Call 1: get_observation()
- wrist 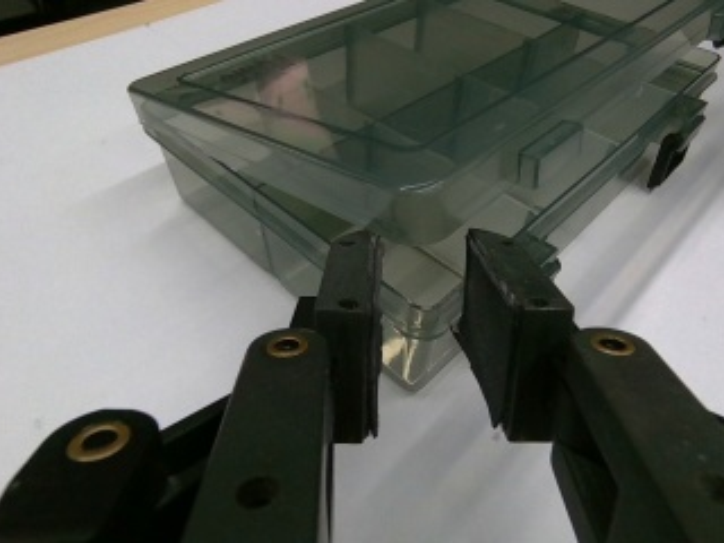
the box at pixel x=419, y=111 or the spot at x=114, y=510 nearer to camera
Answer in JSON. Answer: {"result": "spot at x=114, y=510"}
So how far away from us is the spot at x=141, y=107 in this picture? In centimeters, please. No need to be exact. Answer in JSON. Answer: {"result_cm": 17}
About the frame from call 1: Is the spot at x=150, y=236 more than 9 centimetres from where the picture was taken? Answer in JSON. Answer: {"result": true}
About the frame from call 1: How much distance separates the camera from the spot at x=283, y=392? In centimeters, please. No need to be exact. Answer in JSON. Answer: {"result_cm": 6}
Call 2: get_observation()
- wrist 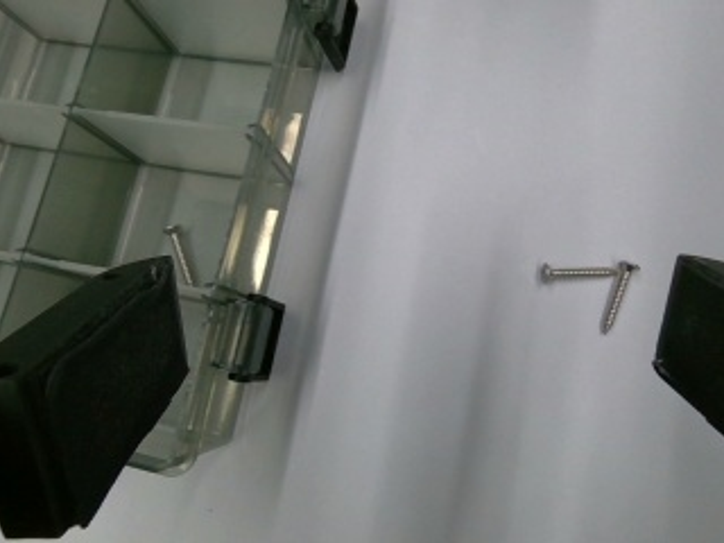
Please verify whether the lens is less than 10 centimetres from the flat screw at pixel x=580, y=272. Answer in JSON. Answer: {"result": false}
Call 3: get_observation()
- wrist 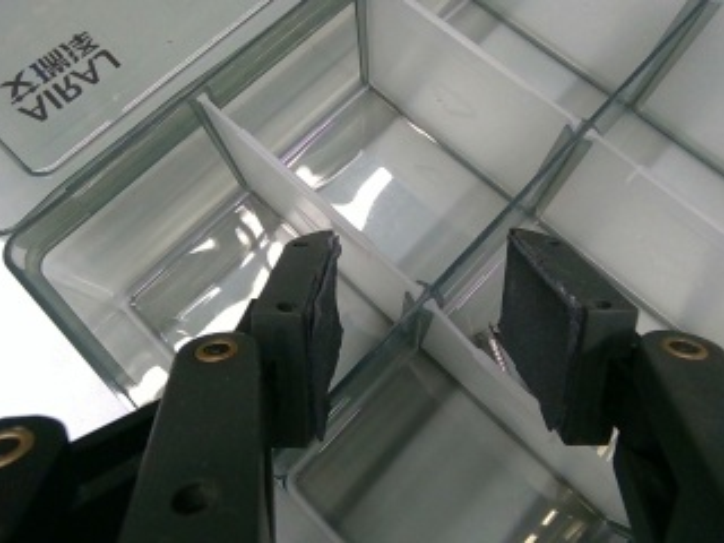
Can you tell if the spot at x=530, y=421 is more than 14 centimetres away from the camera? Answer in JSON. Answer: {"result": false}
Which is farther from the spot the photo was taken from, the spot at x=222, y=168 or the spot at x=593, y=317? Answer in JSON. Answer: {"result": "spot at x=222, y=168"}
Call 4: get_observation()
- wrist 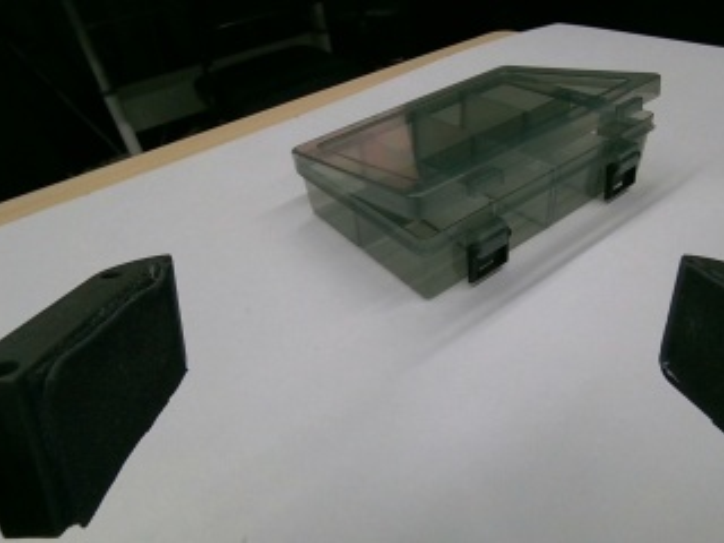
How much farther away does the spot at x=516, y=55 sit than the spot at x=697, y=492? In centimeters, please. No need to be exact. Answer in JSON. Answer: {"result_cm": 38}
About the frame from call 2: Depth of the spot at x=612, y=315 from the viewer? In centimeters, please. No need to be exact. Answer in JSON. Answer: {"result_cm": 16}
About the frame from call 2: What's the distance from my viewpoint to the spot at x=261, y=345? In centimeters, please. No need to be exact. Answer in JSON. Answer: {"result_cm": 15}
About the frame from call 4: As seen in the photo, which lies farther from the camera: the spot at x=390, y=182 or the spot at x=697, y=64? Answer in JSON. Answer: {"result": "spot at x=697, y=64"}
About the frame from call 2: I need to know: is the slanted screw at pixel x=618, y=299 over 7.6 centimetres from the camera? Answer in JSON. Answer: {"result": true}
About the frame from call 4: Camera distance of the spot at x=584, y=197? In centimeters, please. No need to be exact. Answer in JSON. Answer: {"result_cm": 30}
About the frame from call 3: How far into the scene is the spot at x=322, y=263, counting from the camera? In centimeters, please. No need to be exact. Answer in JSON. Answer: {"result_cm": 8}
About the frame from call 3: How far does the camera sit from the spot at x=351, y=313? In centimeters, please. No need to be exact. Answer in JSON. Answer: {"result_cm": 13}
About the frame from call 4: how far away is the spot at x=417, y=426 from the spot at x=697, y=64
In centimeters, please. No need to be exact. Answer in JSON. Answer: {"result_cm": 48}
